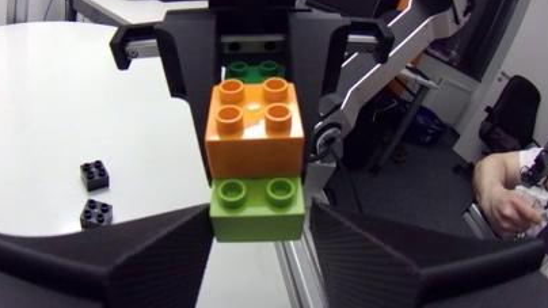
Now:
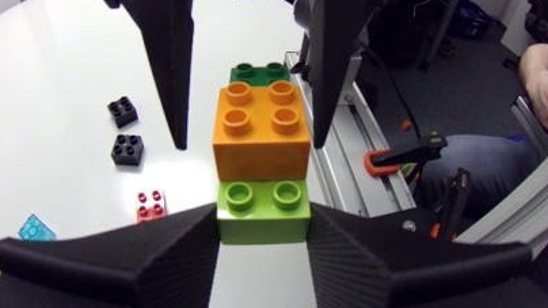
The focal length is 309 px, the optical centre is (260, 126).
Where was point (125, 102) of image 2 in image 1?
[99, 166]
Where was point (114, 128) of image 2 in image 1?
[84, 190]
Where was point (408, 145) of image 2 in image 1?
hidden
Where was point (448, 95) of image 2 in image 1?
[396, 199]
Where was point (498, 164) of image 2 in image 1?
hidden
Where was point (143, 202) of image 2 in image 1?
hidden
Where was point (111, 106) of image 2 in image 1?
[84, 167]
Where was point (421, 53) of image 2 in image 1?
[373, 157]
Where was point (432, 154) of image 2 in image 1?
hidden
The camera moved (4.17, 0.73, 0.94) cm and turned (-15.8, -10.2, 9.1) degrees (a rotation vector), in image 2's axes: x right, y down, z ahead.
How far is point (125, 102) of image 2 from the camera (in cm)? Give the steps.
In image 1: (99, 166)
Lens distortion: too large to triangulate
Depth ≈ 37.9 cm
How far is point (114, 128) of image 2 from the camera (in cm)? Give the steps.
In image 1: (84, 190)
Lens distortion: too large to triangulate
Depth ≈ 37.5 cm
